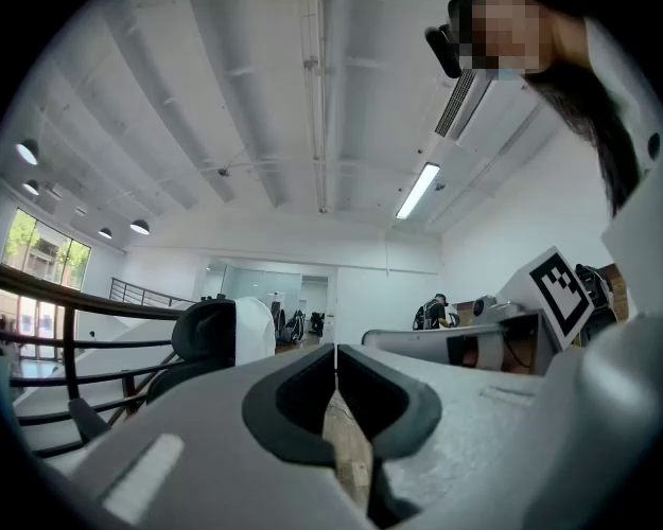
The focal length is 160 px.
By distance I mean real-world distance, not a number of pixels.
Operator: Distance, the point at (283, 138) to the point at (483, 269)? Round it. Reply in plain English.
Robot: distance from the point at (283, 138) to the point at (483, 269) is roughly 3.9 m
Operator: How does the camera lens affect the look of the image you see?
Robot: The wide-angle lens curves straight lines and leaves the corners of the image dark.
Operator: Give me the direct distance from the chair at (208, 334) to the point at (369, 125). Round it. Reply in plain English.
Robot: From the chair at (208, 334) to the point at (369, 125) it is 2.6 m.
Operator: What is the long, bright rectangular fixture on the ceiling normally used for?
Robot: Lighting the room
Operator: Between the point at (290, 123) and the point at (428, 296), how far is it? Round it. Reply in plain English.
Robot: distance from the point at (428, 296) to the point at (290, 123) is roughly 4.0 m
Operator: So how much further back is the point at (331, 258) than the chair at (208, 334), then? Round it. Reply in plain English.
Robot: From the viewpoint, the point at (331, 258) is farther than the chair at (208, 334) by approximately 3.0 m.
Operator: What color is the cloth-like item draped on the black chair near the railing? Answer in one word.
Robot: White
